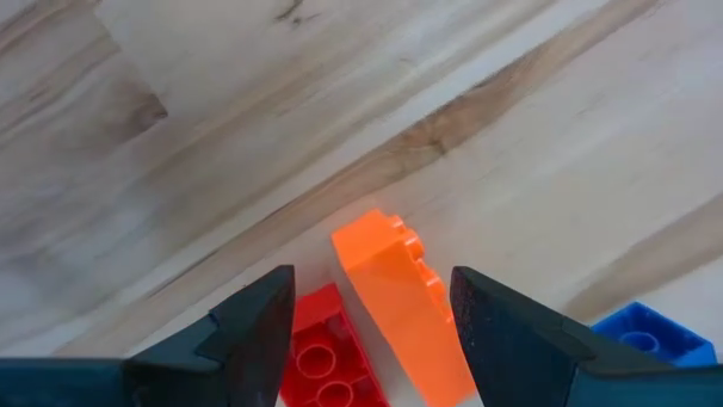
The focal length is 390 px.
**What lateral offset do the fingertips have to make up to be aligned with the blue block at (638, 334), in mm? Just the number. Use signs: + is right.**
+111

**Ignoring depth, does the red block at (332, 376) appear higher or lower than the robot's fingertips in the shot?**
Lower.

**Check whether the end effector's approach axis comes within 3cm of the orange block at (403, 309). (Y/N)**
Y.

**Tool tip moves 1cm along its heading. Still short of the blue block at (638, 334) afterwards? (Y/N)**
Y.

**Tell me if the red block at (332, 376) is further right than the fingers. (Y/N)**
N.

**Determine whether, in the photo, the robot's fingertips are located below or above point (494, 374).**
Above.

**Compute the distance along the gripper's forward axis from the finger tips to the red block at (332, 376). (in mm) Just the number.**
8

